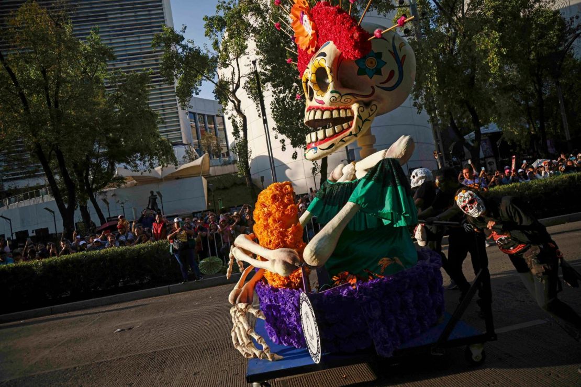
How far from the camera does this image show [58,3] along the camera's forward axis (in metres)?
20.1

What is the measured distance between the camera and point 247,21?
18.2m

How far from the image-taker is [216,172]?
43.4 metres

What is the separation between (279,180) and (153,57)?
23.4 meters

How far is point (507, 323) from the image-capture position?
15.7ft

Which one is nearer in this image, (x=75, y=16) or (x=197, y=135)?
(x=75, y=16)

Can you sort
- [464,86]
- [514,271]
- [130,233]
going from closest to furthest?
[514,271], [130,233], [464,86]

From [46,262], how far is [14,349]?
14.8ft

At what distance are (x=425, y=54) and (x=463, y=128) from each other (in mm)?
13384

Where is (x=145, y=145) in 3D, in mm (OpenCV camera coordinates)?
(-7193, -2372, 24422)

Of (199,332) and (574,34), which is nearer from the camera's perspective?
(199,332)

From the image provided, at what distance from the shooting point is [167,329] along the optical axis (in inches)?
274

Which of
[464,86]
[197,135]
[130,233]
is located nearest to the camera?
[130,233]

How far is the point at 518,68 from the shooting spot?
66.2ft

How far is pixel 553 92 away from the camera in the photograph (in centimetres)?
2866

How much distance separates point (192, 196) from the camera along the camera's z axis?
31234 mm

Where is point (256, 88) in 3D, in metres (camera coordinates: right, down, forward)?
(-1.27, -3.98, 18.59)

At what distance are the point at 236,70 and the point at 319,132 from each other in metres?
24.0

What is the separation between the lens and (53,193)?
1972 cm

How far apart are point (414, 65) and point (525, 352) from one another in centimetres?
254

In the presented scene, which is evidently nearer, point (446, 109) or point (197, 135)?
point (446, 109)

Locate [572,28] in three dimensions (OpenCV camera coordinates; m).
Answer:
(13.87, -8.11, 24.22)

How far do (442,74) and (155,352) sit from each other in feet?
45.4
